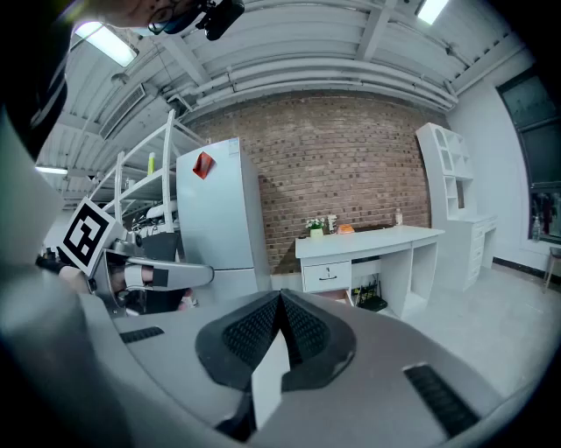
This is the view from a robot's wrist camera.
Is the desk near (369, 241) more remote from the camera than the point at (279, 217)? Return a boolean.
False

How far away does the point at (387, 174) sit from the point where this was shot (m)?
About 1.19 m.

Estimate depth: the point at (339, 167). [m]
About 1.24 m.

